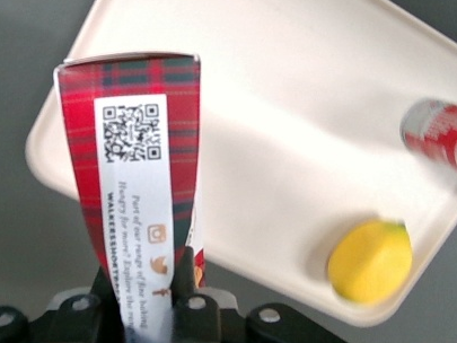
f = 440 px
Sliding the tray at (x=288, y=73) over to the yellow lemon would move it in the image in this vertical direction: down.
Compared with the red cookie box at (x=134, y=175), the yellow lemon sits to the right in the photo.
Toward the red cookie box at (x=134, y=175), the tray at (x=288, y=73) must move in the image in this vertical direction: down.
In the photo, the yellow lemon appears, relative to the tray at (x=288, y=73), more to the right.
toward the tray at (x=288, y=73), the camera-relative depth direction for the red cookie box at (x=134, y=175): farther
the yellow lemon is the destination; in depth from the camera, the red cookie box at (x=134, y=175) goes farther
